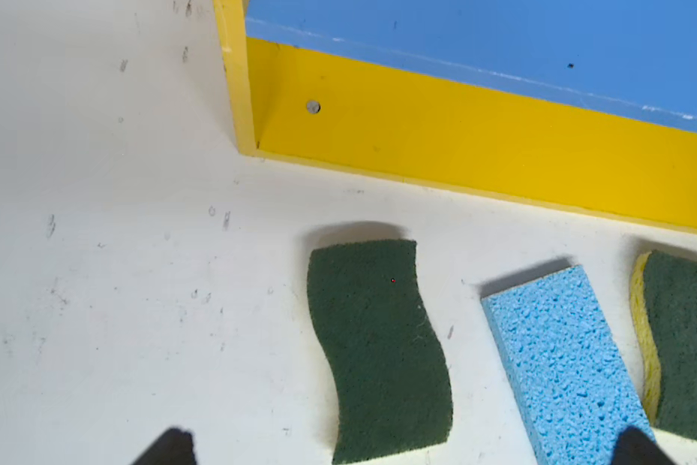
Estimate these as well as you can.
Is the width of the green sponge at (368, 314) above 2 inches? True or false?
True

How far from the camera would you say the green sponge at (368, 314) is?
11.8 inches

